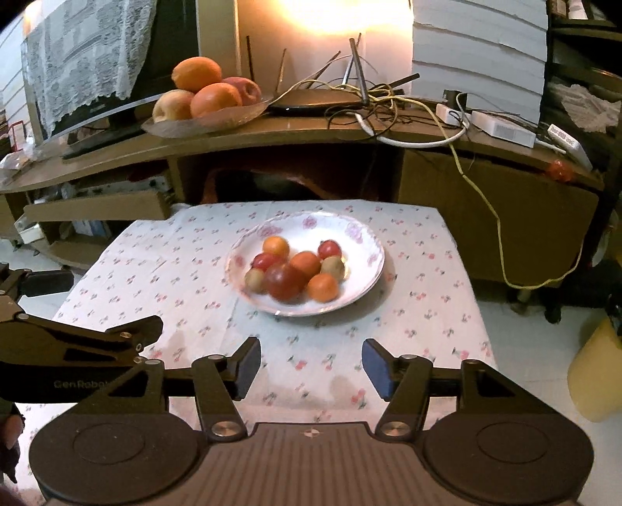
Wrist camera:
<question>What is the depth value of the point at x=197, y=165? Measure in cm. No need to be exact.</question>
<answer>50 centimeters or so.</answer>
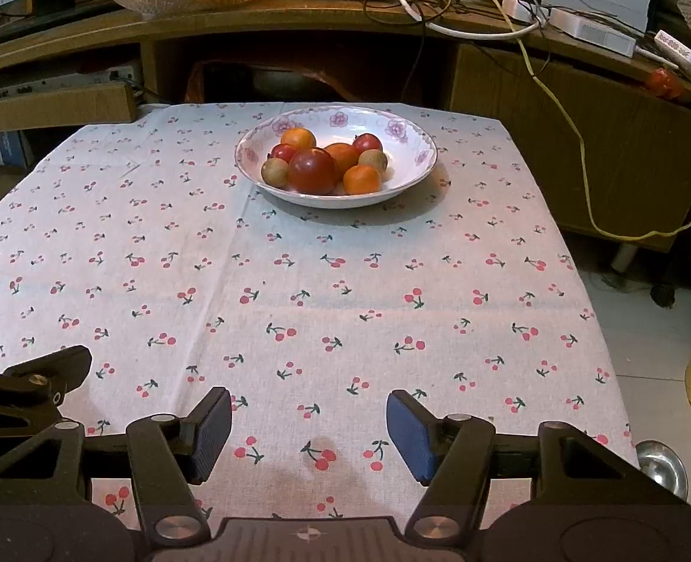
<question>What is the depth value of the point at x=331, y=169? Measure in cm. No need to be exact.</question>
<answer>35 centimeters or so.</answer>
